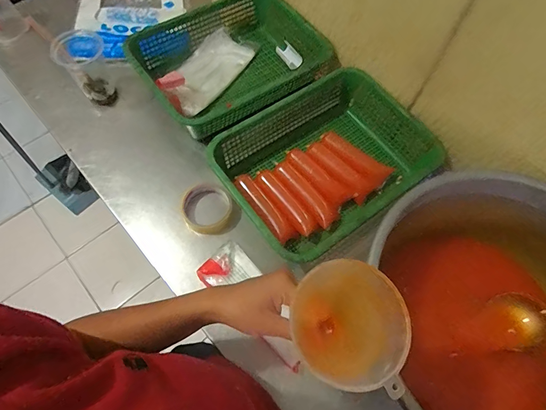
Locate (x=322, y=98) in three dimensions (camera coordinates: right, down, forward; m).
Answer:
(0.094, -0.203, 0.677)

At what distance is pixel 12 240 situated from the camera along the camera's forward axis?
1395 millimetres

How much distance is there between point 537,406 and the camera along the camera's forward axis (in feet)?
1.55

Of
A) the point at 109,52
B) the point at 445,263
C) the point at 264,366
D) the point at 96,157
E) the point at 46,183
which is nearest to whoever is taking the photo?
the point at 264,366

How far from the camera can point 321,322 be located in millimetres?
299

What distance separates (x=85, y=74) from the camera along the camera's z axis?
70.5cm

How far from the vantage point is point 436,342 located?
1.880 ft

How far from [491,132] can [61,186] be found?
139.8cm

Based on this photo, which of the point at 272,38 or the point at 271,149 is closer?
the point at 271,149

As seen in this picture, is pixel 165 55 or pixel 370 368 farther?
pixel 165 55

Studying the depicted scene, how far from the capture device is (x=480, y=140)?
1.855ft

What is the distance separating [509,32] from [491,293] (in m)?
0.37

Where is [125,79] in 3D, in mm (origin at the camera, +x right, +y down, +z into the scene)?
(-302, -258, 730)

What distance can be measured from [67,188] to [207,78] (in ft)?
3.04

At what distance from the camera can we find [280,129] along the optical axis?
674 millimetres

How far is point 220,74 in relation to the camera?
737 millimetres

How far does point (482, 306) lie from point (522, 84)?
1.078 feet

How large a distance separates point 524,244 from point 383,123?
1.012 feet

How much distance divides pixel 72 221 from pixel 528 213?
1.45 m

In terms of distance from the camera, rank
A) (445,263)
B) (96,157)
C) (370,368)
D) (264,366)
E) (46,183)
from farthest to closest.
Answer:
1. (46,183)
2. (96,157)
3. (445,263)
4. (264,366)
5. (370,368)

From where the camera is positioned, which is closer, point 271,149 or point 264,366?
point 264,366

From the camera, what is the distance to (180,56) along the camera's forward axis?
2.493 feet

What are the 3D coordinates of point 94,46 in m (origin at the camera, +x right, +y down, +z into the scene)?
(-0.366, -0.325, 0.731)
